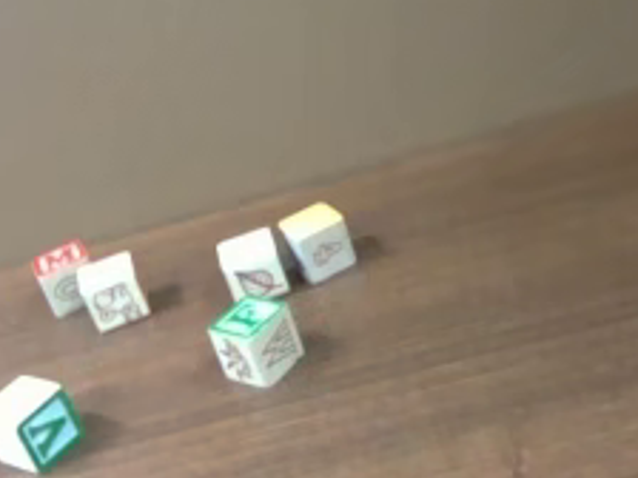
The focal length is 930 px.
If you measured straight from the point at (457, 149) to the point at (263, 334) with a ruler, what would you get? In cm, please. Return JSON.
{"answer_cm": 23.7}
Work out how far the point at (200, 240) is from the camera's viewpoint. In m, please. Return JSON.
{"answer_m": 0.608}
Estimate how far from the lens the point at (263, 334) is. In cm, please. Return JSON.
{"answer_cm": 44.3}
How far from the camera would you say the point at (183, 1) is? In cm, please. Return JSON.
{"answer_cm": 58.1}
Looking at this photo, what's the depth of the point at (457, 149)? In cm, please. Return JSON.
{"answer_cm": 61.9}
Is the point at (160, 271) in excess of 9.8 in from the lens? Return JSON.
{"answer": true}
